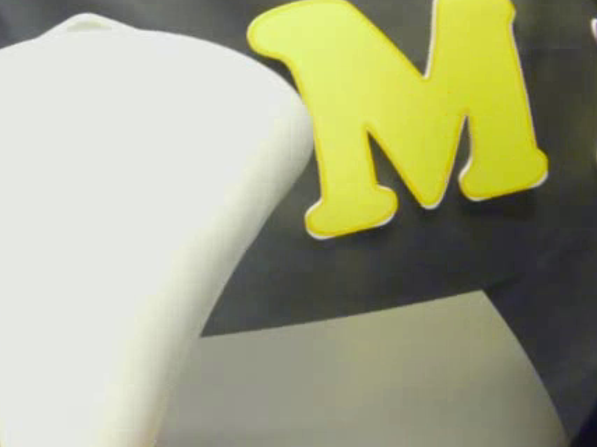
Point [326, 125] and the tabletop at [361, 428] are 34.7 cm apart.
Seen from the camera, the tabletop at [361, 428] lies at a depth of 26.8 cm.
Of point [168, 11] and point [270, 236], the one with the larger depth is point [270, 236].
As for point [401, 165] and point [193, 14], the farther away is point [401, 165].
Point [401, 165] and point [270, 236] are 18.9 cm apart.
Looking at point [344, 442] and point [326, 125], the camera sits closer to point [344, 442].
